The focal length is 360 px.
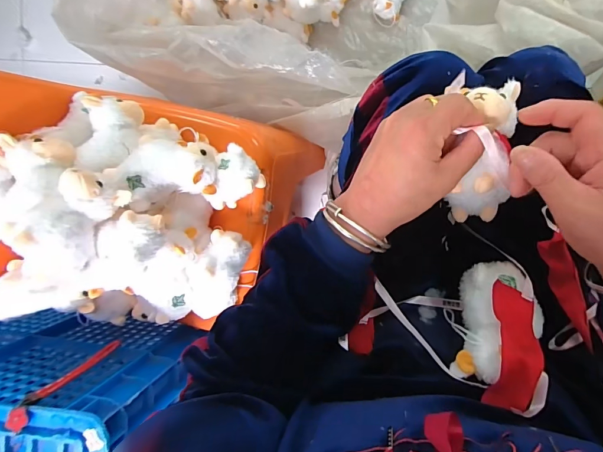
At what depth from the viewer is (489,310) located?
0.314 meters

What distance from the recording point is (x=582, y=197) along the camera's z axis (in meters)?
0.225

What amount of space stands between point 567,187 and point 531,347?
132 millimetres

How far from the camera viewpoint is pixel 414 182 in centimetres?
26.9

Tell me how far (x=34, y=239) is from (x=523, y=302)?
0.460 meters

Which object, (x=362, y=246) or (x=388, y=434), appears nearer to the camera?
(x=388, y=434)

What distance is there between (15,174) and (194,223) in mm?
195

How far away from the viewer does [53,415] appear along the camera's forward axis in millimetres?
393

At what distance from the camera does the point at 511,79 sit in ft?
0.969

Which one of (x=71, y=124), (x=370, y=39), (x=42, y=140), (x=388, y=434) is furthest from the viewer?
(x=370, y=39)

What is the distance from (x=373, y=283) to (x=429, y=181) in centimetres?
12.9

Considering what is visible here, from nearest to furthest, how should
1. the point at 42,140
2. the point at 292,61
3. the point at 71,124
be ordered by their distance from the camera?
the point at 42,140 < the point at 71,124 < the point at 292,61

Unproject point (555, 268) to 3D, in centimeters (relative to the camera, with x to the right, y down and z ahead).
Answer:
(24.7, 4.1, 32.1)

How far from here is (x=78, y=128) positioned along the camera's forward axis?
1.726 feet

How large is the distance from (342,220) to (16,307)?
0.425 m

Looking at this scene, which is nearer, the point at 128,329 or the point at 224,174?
the point at 224,174

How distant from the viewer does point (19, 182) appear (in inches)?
17.30

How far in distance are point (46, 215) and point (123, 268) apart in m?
0.102

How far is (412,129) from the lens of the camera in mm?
256

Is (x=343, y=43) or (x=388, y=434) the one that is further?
(x=343, y=43)

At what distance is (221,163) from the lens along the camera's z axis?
19.11 inches

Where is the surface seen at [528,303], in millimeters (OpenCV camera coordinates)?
(203, 69, 299)

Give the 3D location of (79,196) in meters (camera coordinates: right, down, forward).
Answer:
(-0.222, -0.031, 0.396)
